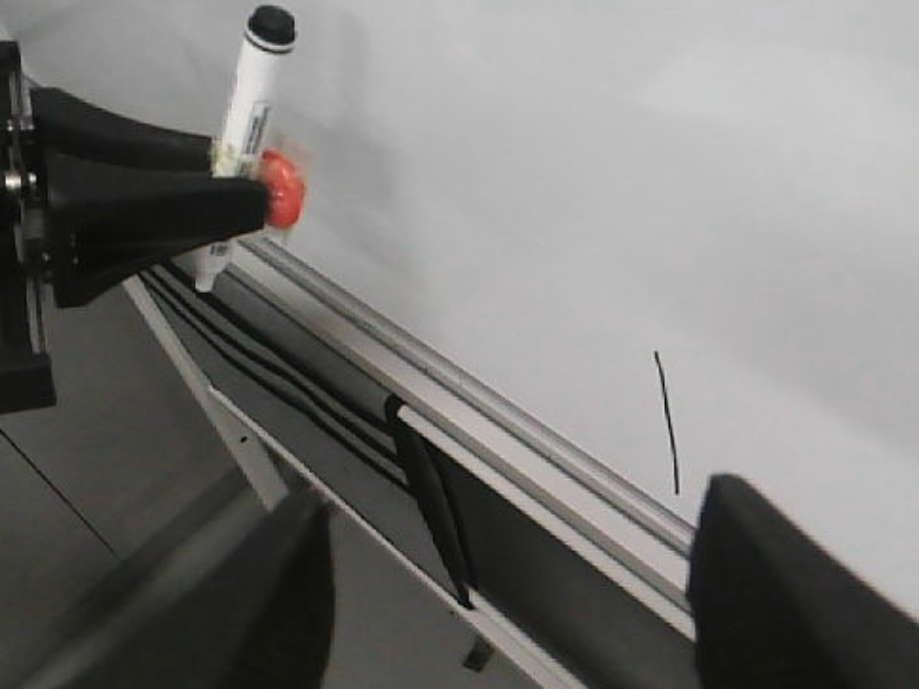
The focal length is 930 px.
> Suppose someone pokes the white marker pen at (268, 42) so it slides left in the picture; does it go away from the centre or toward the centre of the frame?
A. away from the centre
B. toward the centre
A
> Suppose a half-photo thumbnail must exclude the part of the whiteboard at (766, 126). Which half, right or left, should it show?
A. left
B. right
A
